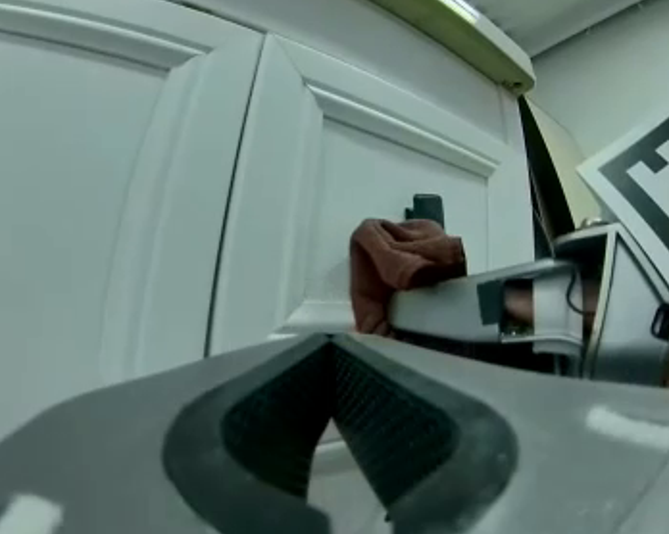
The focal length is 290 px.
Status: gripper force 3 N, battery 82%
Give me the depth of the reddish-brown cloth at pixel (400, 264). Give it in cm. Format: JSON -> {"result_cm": 14.9}
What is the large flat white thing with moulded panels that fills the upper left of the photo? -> White panelled doors
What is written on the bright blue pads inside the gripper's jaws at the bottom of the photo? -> The pads are black, not bright blue, and no writing is visible on them.
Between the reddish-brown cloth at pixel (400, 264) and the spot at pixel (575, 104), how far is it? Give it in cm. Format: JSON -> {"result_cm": 281.2}
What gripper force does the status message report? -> 3 N
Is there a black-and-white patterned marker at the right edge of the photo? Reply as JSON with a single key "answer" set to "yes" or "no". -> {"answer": "yes"}
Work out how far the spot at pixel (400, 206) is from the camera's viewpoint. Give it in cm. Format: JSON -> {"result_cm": 21.7}
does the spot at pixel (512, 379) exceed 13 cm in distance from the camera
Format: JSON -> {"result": false}
